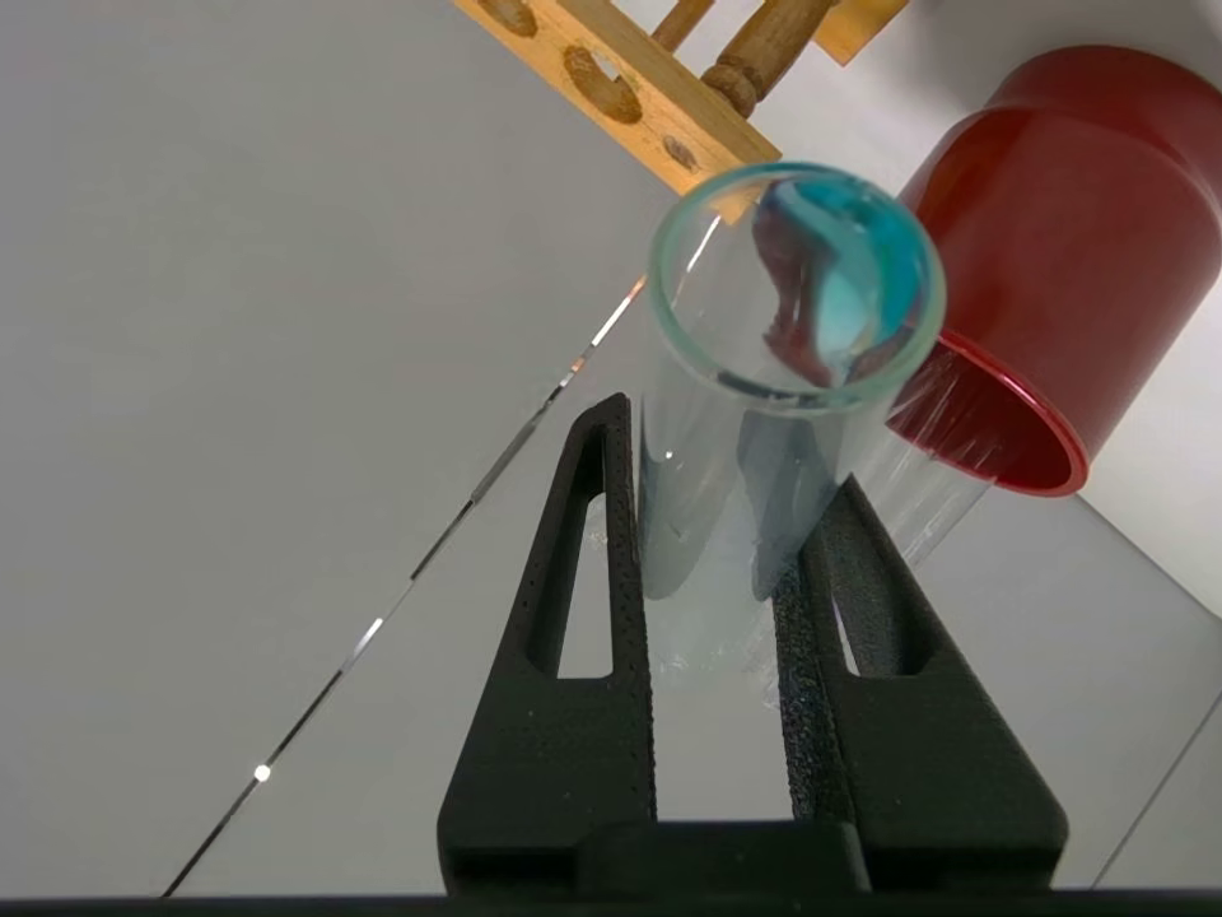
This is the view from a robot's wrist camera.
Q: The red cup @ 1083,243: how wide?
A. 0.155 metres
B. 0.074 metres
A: B. 0.074 metres
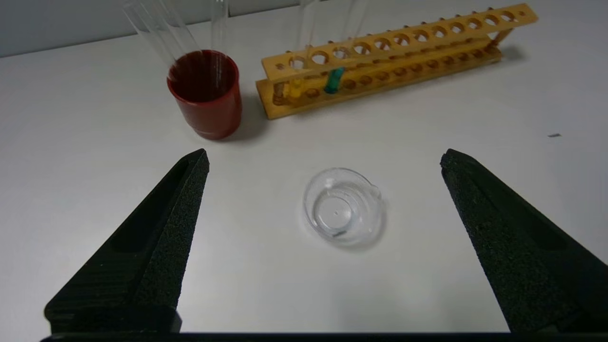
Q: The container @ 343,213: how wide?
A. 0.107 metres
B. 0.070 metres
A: A. 0.107 metres
